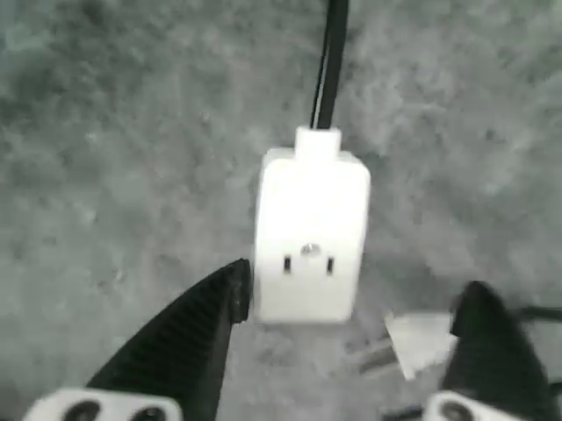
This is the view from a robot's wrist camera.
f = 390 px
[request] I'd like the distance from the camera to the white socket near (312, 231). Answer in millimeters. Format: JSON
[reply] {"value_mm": 106}
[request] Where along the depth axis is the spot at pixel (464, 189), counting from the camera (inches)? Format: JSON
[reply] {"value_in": 4.8}
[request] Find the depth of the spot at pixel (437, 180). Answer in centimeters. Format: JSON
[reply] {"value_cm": 12.1}
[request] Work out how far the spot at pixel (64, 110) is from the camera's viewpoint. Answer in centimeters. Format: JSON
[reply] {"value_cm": 11.2}
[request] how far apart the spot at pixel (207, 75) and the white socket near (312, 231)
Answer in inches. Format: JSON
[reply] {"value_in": 2.0}
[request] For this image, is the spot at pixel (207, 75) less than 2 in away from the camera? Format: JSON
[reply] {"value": false}
